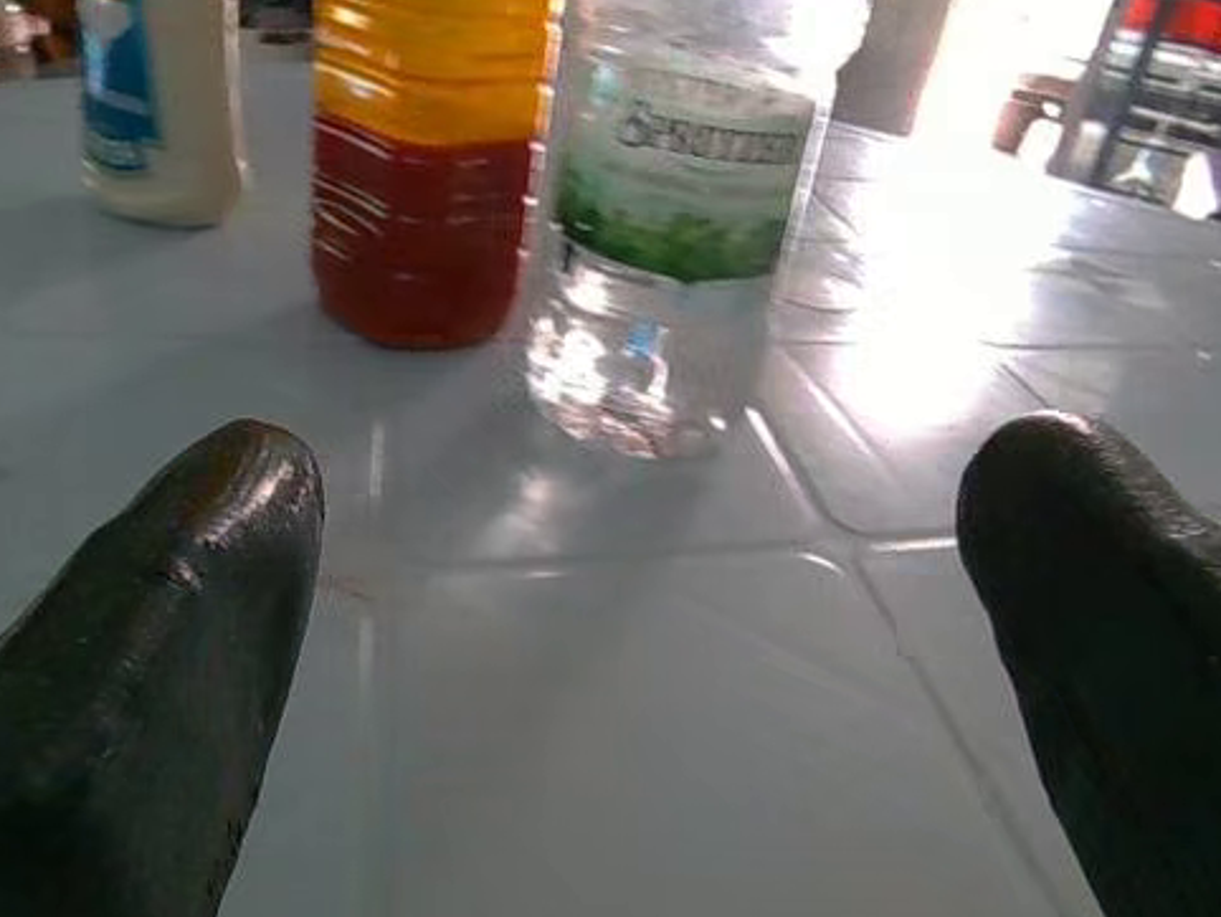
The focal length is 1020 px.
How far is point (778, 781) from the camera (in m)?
0.173
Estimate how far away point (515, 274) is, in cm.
30.5
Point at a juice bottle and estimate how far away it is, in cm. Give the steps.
Location: (439, 87)
Edges: (312, 88), (540, 100)
Size in pixels = √((540 - 312)² + (100 - 88)²) = 228 px
True size ≈ 6.2 cm
Distance from the camera = focal length × true size / size in pixels = 1020 × 6.2 / 228 = 27.7 cm
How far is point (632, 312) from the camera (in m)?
0.239
